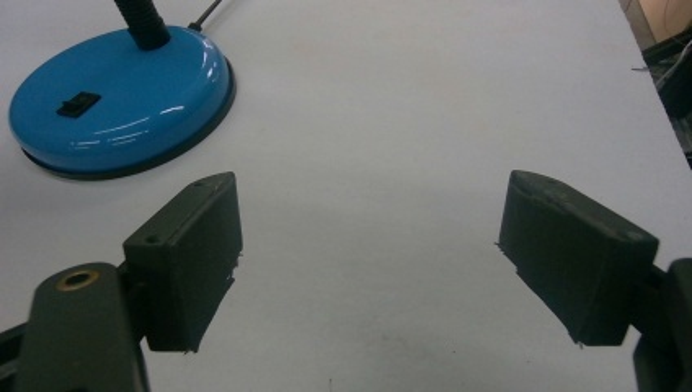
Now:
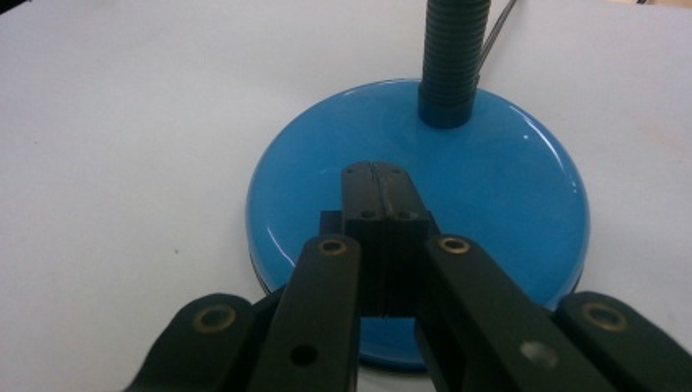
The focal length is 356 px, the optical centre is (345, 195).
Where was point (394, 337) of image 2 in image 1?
[93, 155]
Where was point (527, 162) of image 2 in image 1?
[189, 60]
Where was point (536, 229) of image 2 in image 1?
[179, 90]
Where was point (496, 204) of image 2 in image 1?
[162, 83]
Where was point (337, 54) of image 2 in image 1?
[116, 26]
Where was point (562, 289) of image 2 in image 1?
[190, 117]
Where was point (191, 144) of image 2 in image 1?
out of view
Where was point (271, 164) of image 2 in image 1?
[30, 85]
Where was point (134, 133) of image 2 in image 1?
out of view
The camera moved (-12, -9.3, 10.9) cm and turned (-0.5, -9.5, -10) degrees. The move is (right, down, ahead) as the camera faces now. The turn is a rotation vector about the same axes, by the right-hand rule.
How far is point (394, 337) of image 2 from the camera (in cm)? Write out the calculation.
Match in image 1: (93, 155)
Lens distortion: small
Without the rotation = (93, 155) rotated by (0.5, 9.5, 10) degrees = (182, 121)
Shift in y = 121 - 337 = -216 px
Pixels from centre = 121 - 195 = -74 px
Depth = (focal length * move down - pixels from centre * move ahead) / shift = (356 * (-9.3) - (-74) * 10.9) / (-216) = (-3310.8 - (-806.6)) / (-216) = -2504.2 / (-216) = 11.6 cm
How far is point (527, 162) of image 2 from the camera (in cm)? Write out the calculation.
Match in image 1: (189, 60)
Lens distortion: small
Without the rotation = (189, 60) rotated by (0.5, 9.5, 10) degrees = (279, 44)
Shift in x = 279 - 527 = -248 px
Pixels from centre = 279 - 345 = -66 px
Depth = (focal length * move right - pixels from centre * move ahead) / shift = (356 * (-12) - (-66) * 10.9) / (-248) = (-4272 - (-719.4)) / (-248) = -3552.6 / (-248) = 14.3 cm
